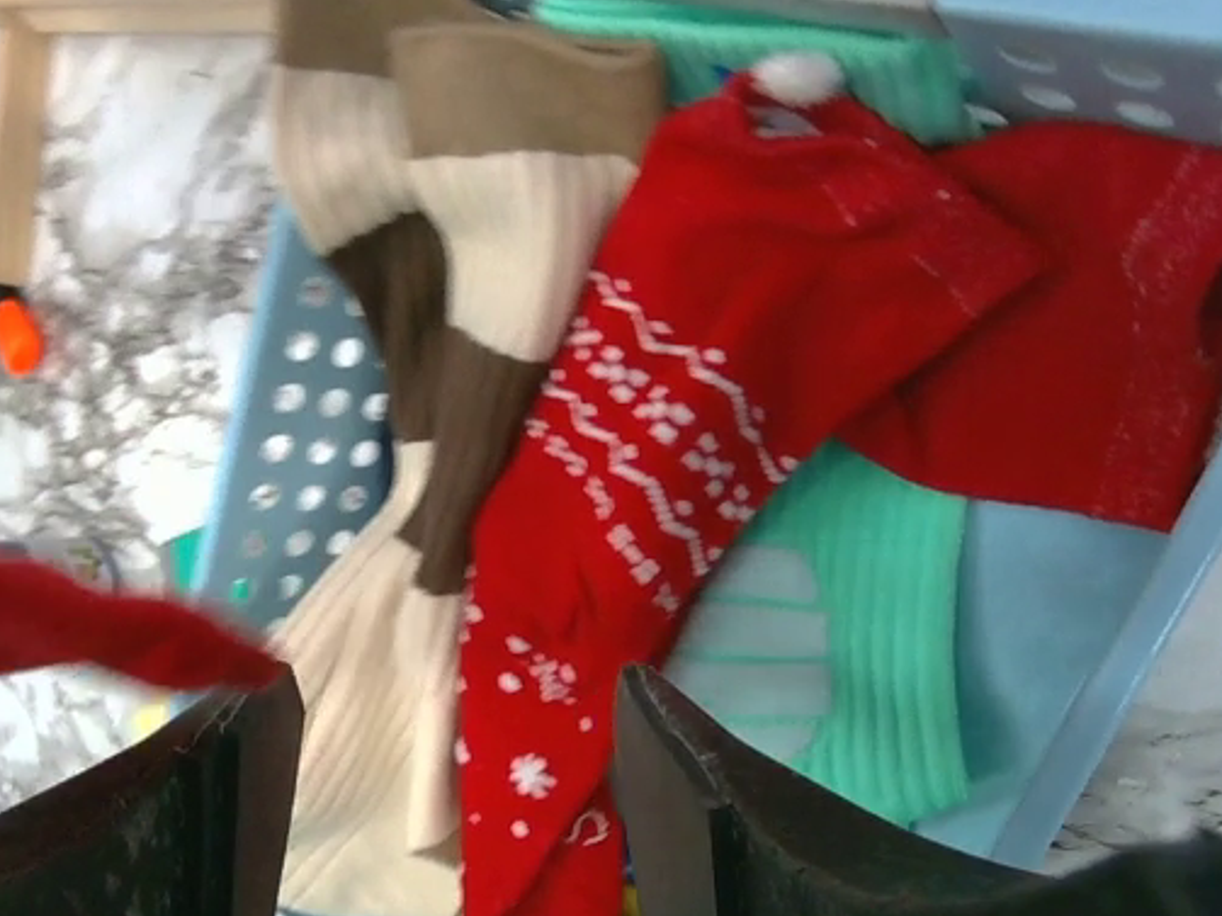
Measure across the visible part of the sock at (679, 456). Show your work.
True size ~ 18.2 cm
Edges: (462, 793), (893, 128)
Size in the image = sqrt((893 - 462)**2 + (793 - 128)**2) = 792 px
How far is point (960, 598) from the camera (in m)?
0.211
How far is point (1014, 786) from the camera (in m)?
0.205
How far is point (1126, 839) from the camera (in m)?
0.199
